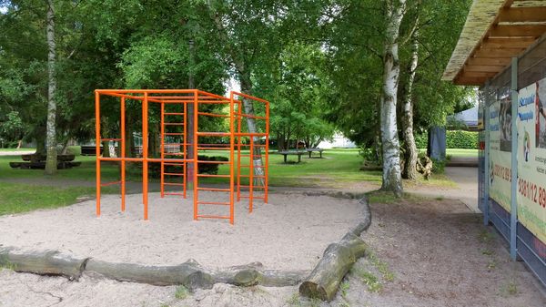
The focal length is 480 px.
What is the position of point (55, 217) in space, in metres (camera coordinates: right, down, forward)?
(-3.70, 1.08, 8.13)

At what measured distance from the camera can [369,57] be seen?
50.0 feet

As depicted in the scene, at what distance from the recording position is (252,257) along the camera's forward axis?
18.6ft

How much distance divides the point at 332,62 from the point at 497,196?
803cm

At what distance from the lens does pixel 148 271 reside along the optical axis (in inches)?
199

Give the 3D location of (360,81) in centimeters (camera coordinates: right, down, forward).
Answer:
(309, -253, 1683)

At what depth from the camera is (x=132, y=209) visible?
8.77 meters

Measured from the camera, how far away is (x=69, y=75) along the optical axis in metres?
16.6

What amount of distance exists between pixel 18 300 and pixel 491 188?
24.5 ft

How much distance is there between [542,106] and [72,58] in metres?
16.8

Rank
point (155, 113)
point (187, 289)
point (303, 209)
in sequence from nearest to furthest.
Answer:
1. point (187, 289)
2. point (303, 209)
3. point (155, 113)

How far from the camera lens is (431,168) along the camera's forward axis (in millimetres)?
20328

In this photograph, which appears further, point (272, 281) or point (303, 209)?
point (303, 209)

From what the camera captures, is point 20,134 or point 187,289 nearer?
point 187,289

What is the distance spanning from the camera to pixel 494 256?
22.2 feet

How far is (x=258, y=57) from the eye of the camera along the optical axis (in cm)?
1216

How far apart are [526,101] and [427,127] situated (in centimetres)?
1791

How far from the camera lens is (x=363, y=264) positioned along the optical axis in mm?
5938

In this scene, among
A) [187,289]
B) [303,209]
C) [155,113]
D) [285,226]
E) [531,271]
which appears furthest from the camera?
[155,113]

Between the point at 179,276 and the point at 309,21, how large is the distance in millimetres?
9128

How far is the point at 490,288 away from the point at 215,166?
48.1 feet

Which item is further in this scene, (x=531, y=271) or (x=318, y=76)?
(x=318, y=76)

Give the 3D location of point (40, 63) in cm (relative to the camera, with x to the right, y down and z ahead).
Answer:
(-827, -320, 1703)
